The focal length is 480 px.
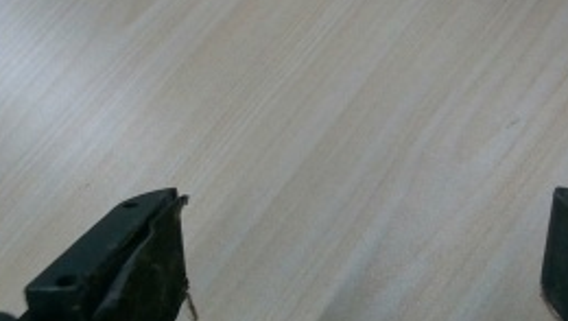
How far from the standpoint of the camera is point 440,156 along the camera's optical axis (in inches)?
5.50

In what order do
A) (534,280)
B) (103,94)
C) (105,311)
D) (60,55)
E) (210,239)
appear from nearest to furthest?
(105,311)
(534,280)
(210,239)
(103,94)
(60,55)

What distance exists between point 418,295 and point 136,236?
7.6 centimetres

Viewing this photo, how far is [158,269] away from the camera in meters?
0.088

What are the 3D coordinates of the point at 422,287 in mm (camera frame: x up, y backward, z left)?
(-34, -123, -37)

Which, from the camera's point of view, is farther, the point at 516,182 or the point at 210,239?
the point at 210,239

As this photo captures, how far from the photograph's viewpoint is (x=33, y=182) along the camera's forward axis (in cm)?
20.6

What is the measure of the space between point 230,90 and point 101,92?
6.7 cm

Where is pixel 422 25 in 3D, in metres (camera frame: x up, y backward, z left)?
(0.048, -0.167, -0.050)

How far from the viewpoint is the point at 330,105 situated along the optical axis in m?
0.165

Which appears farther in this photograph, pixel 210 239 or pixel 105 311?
pixel 210 239

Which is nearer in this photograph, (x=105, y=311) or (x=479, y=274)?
(x=105, y=311)

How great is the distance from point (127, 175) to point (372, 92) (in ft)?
0.320

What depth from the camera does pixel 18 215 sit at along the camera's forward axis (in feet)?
0.655

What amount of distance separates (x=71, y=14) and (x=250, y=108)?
0.464 feet

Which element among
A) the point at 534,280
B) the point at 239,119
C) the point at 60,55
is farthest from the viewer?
the point at 60,55

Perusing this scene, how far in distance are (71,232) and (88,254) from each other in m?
0.119

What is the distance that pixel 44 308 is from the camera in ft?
0.220

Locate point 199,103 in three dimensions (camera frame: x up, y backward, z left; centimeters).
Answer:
(2.2, -19.0, 3.2)

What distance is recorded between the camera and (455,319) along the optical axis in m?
0.116

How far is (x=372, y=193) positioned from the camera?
14.2 centimetres

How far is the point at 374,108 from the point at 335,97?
0.62 inches

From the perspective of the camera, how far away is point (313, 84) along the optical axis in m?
0.173
